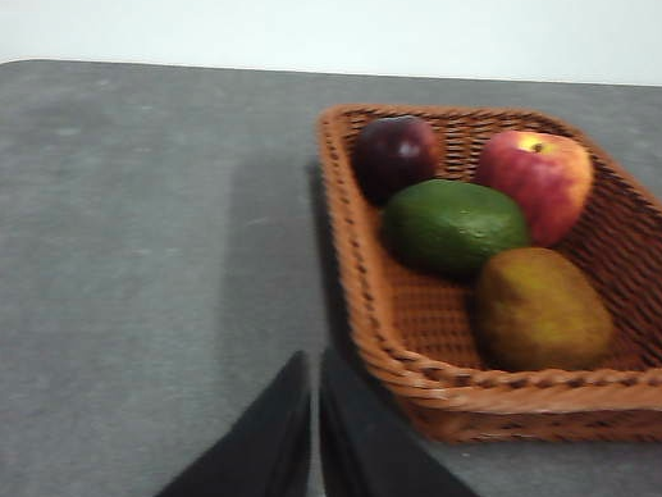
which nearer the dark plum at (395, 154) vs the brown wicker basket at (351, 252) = the brown wicker basket
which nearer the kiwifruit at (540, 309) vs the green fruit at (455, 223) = the kiwifruit
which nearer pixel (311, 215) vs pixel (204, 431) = pixel (204, 431)
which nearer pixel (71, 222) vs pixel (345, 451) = pixel (345, 451)
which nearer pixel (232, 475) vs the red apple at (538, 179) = pixel (232, 475)
